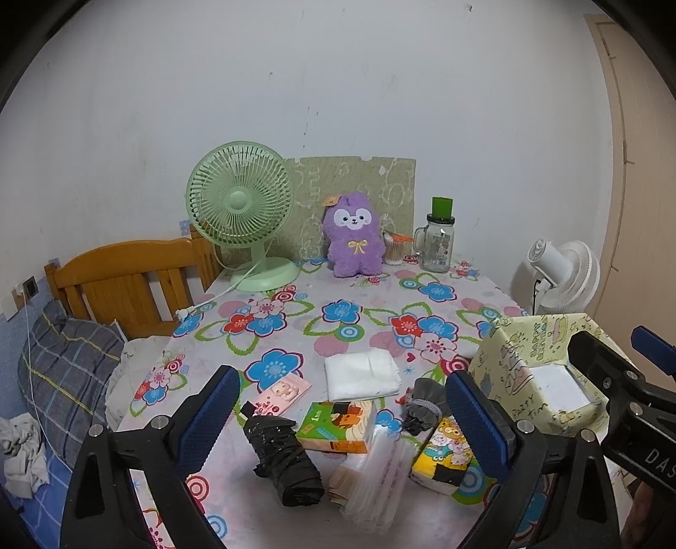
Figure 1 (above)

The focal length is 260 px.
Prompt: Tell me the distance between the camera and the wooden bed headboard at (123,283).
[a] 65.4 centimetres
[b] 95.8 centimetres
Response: [a]

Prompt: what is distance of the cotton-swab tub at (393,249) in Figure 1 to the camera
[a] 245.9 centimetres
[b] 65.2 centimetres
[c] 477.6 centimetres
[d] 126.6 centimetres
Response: [b]

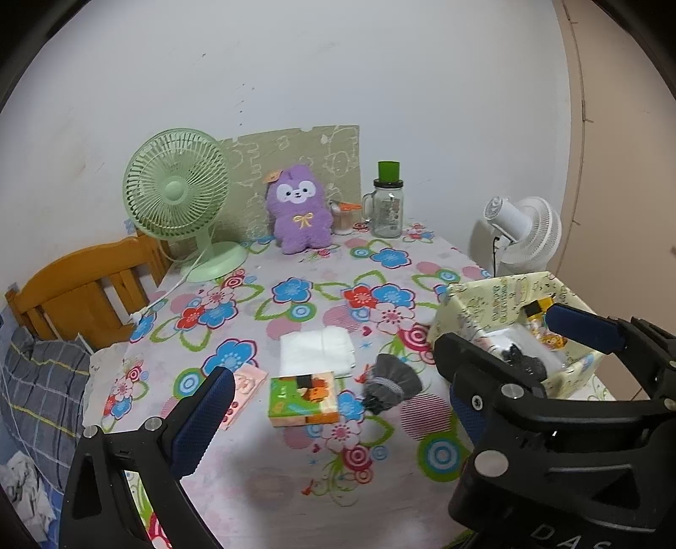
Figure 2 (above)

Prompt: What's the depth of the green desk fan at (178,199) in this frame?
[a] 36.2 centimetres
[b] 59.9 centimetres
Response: [a]

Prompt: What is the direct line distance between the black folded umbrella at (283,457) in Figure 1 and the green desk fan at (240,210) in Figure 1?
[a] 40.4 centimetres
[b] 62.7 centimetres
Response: [a]

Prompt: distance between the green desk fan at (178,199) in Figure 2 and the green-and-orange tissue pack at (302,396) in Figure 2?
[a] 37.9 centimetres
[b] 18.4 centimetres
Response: [a]

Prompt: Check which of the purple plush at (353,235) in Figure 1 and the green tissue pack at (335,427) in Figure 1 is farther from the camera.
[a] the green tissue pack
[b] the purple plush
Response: [b]

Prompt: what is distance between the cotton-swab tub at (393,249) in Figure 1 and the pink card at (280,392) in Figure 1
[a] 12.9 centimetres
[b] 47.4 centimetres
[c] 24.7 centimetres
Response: [b]

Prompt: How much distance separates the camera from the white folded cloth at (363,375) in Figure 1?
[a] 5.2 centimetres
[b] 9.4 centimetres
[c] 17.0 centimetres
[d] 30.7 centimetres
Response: [d]

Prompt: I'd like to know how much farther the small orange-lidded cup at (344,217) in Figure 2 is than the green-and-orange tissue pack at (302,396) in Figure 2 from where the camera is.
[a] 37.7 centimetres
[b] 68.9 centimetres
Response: [a]

